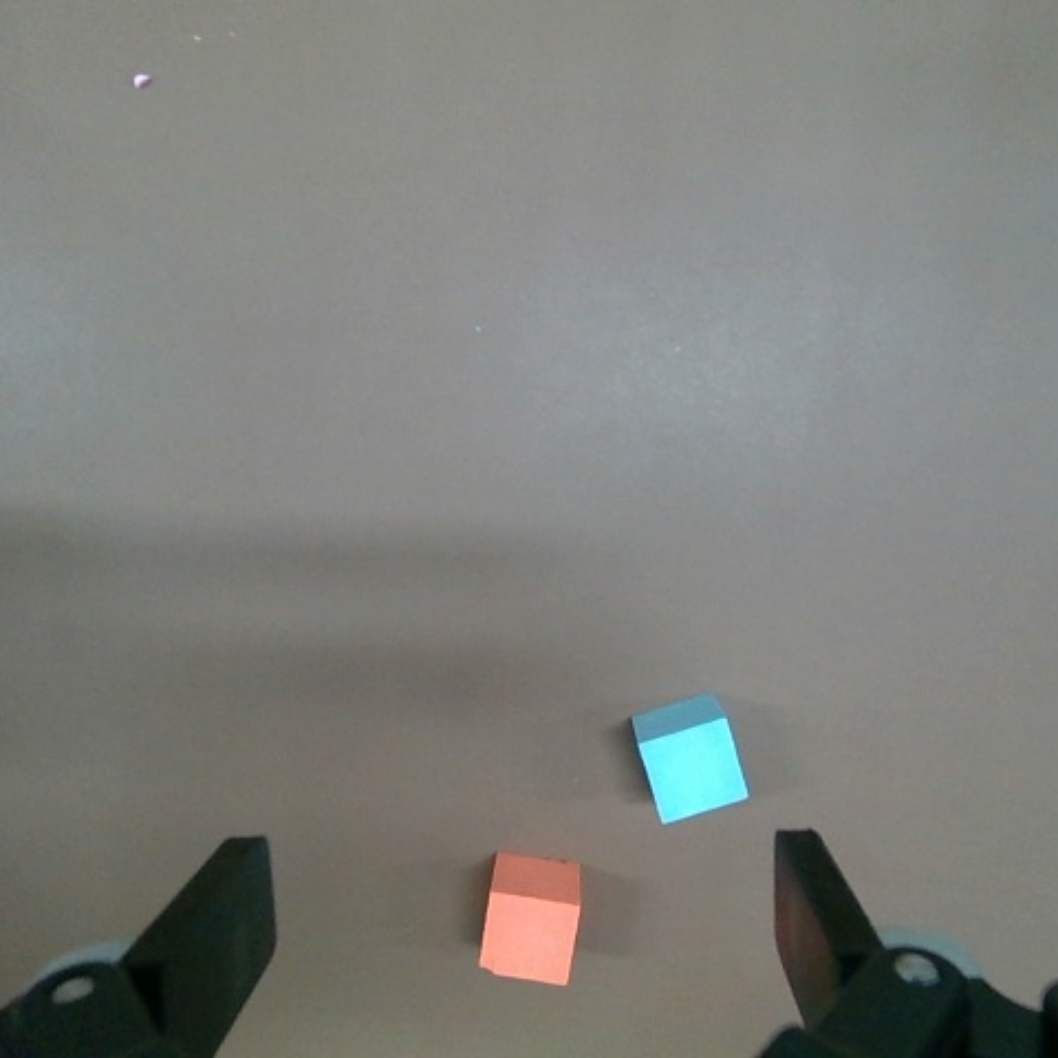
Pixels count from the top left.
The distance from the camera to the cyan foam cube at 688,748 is 559 mm.
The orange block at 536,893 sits 579 mm from the camera.
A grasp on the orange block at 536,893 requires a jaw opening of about 59 mm.
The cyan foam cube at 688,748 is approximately 61 mm in width.
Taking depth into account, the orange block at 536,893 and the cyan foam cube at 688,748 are 147 mm apart.
